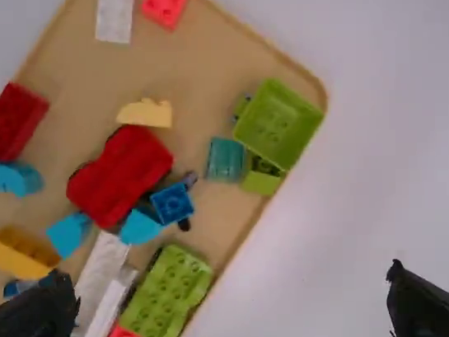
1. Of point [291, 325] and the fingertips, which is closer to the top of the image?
the fingertips
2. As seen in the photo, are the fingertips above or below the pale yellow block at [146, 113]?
below
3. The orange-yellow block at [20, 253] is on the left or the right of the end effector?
left
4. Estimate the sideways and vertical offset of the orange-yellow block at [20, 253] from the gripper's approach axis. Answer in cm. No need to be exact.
19 cm left / 12 cm down
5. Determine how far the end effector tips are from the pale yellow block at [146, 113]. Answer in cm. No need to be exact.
roughly 22 cm
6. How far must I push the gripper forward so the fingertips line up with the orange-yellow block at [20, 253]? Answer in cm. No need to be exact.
roughly 15 cm
